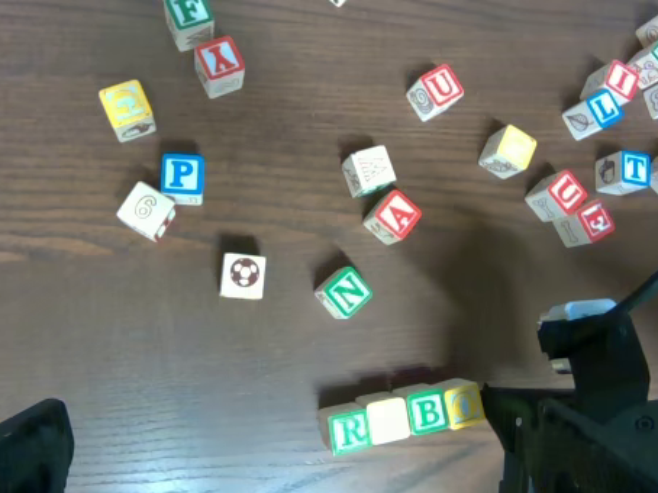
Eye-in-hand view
pale block (x, y): (386, 422)
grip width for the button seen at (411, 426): not visible
